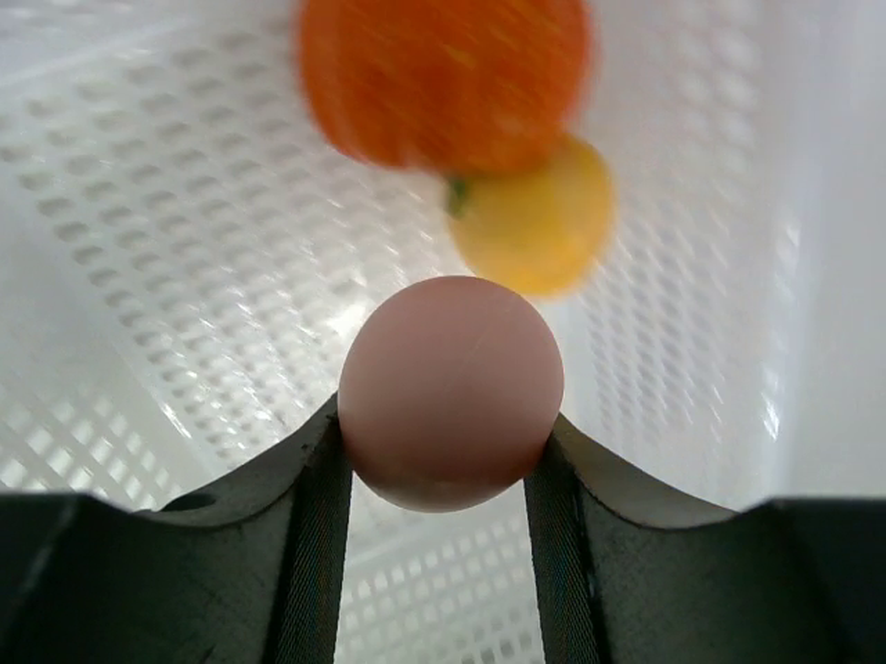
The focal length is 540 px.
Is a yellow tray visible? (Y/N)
N.
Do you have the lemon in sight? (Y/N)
Y.
